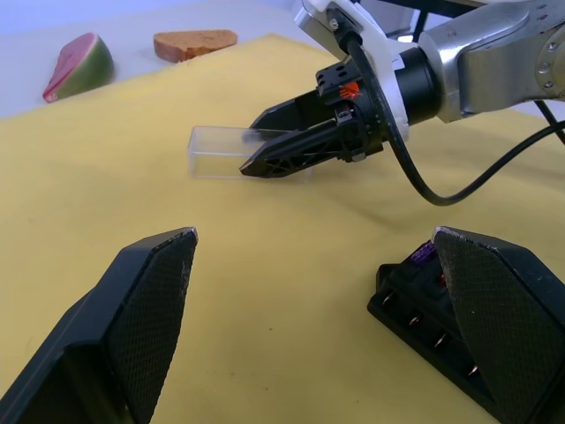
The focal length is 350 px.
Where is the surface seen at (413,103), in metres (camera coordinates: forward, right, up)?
(0.215, 0.082, 0.066)

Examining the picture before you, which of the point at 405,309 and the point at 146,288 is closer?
the point at 146,288

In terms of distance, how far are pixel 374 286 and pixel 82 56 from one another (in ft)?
1.15

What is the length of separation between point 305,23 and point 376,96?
0.06 meters

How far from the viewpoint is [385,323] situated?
0.577 feet

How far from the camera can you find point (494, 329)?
7.3 centimetres

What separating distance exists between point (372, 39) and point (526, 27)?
85mm

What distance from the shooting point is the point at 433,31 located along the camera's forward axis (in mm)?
210

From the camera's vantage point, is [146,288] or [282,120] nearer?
[146,288]

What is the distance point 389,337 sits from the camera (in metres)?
0.17

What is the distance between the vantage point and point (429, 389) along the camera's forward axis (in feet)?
0.51

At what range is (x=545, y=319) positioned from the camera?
0.200 feet

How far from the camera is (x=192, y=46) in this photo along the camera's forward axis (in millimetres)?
419

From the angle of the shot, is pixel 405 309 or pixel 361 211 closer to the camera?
pixel 405 309

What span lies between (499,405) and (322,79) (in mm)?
193

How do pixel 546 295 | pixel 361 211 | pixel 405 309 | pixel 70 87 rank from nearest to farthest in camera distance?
1. pixel 546 295
2. pixel 405 309
3. pixel 361 211
4. pixel 70 87

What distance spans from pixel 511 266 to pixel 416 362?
0.375 feet

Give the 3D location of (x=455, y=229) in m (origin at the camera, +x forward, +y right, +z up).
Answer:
(0.097, 0.049, -0.005)

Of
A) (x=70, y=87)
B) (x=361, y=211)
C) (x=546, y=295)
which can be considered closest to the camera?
(x=546, y=295)

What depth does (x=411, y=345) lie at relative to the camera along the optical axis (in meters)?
0.17

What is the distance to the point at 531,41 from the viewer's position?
18.7 centimetres

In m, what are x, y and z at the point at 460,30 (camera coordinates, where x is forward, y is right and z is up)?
(0.203, 0.105, 0.106)

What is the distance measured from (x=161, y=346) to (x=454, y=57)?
214 mm
